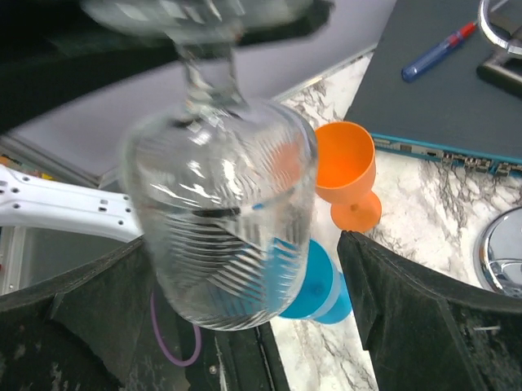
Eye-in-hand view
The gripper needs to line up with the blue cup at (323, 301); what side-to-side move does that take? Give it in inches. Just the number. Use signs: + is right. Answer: 2.4
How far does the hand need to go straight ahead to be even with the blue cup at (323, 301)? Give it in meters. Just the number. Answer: 0.036
